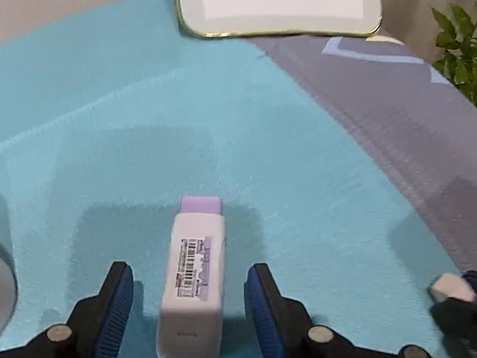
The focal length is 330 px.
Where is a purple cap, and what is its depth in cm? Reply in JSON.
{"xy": [191, 203], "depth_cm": 14.9}
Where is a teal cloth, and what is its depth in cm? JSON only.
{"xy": [102, 116], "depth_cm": 20.5}
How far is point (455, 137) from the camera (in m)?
0.18
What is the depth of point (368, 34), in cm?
25.0
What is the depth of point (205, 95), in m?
0.21
